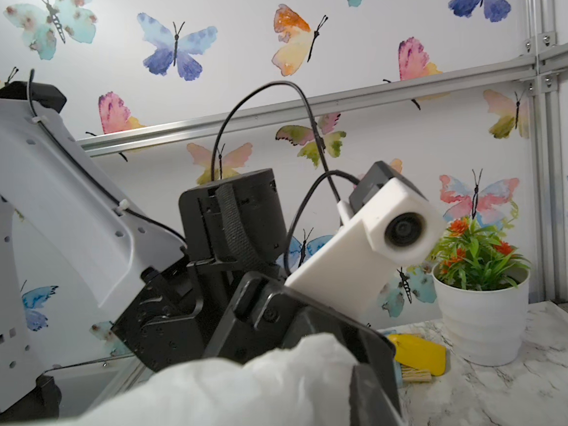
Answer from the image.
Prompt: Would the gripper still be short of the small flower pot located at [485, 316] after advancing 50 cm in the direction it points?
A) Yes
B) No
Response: B

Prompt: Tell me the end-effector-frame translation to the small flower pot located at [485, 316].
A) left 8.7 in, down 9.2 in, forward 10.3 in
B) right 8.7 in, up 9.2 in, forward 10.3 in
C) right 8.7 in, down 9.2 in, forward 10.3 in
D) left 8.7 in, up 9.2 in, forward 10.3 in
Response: C

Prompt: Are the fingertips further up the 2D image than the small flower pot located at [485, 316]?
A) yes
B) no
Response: B

